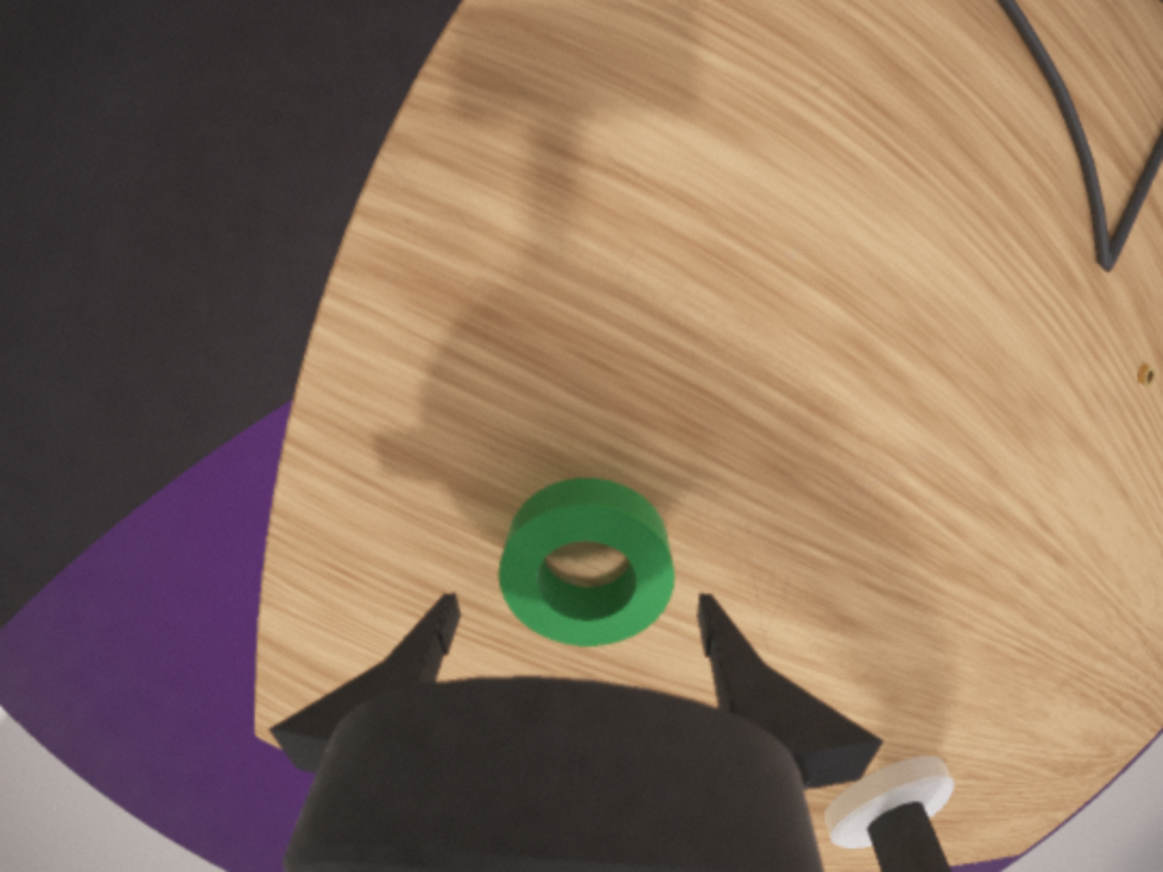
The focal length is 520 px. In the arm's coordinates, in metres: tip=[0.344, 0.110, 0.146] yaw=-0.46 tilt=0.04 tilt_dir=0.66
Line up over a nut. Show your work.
Nut: pixel (1146, 376)
Where the gripper would land: (582, 515)
Offset right in the image ≈ 0.257 m
Offset up in the image ≈ 0.060 m
Image right, in the arm's axes = (cos(yaw), sin(yaw)) = (cos(-0.46), sin(-0.46)) = (0.896, -0.444)
Image up, in the arm's axes = (-sin(yaw), cos(yaw)) = (0.444, 0.896)
Move = offset right * image right + offset up * image up = 0.257 * (0.896, -0.444) + 0.060 * (0.444, 0.896) = (0.257, -0.060) m
Goal = tip + move = (0.344, 0.110) + (0.257, -0.060) = (0.601, 0.050) m
Length of the move = sqrt(0.257^2 + (-0.060)^2) = 0.264 m
Already lined up (within 0.02 m)? 0.264 >= 0.02, so no
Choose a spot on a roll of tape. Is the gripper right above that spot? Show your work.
Roll of tape: pixel (579, 605)
Where the gripper would land: (582, 515)
Offset right in the image ≈ -0.002 m
Offset up in the image ≈ -0.029 m
Image right, in the arm's axes = (cos(yaw), sin(yaw)) = (cos(-0.46), sin(-0.46)) = (0.896, -0.444)
Image up, in the arm's axes = (-sin(yaw), cos(yaw)) = (0.444, 0.896)
Move = offset right * image right + offset up * image up = -0.002 * (0.896, -0.444) + (-0.029) * (0.444, 0.896) = (-0.015, -0.025) m
Goal = tip + move = (0.344, 0.110) + (-0.015, -0.025) = (0.329, 0.085) m
Length of the move = sqrt((-0.015)^2 + (-0.025)^2) = 0.029 m
Lined up (within 0.02 m)? 0.029 >= 0.02, so no
